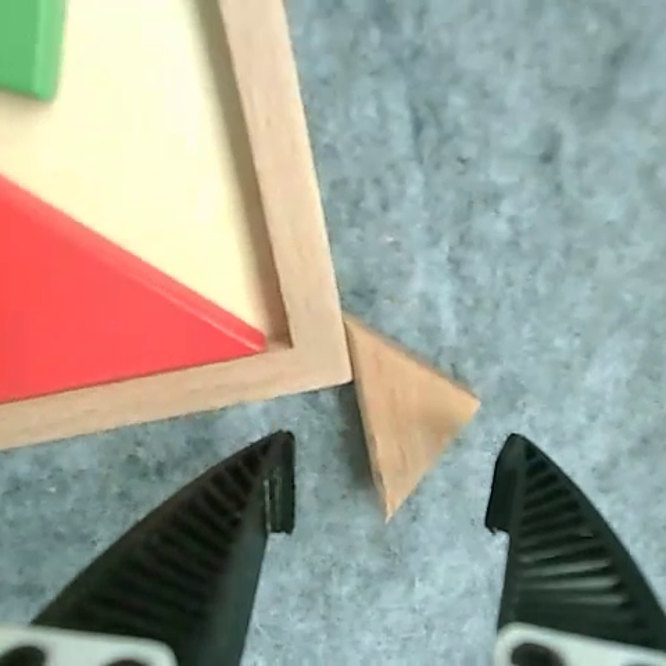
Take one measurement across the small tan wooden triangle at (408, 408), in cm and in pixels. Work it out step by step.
Real size ≈ 2.4 cm
Opposite edges: (361, 418), (474, 394)
Apparent size = √((474 - 361)² + (418 - 394)²) = 116 px
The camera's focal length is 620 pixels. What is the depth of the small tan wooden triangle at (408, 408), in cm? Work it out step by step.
Depth = focal length · real size / apparent size = 620 · 2.4 / 116 = 12.8 cm
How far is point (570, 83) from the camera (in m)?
0.117
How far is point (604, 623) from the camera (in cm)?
7.9
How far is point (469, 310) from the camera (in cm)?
13.0
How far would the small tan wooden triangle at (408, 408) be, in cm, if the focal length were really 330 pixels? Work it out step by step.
Depth = focal length · real size / apparent size = 330 · 2.4 / 116 = 6.8 cm
